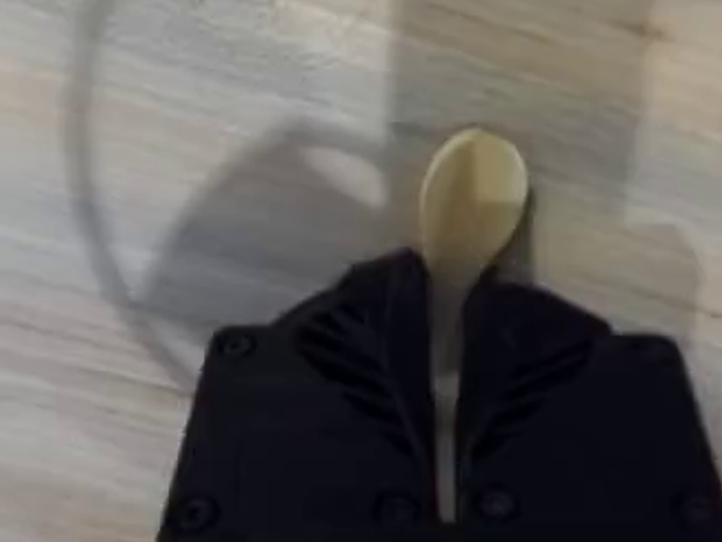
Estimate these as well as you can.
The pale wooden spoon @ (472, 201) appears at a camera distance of 19.6 cm.
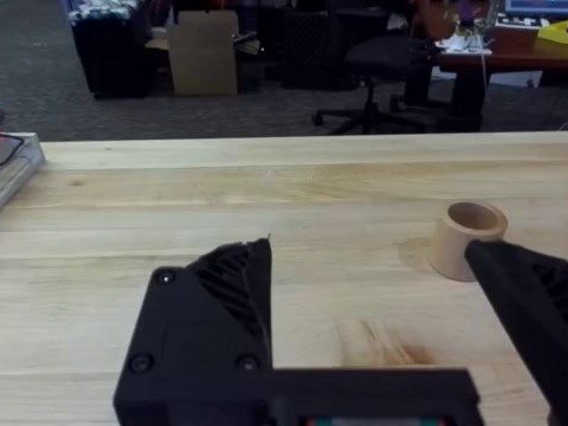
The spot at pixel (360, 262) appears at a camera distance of 43.4 cm.
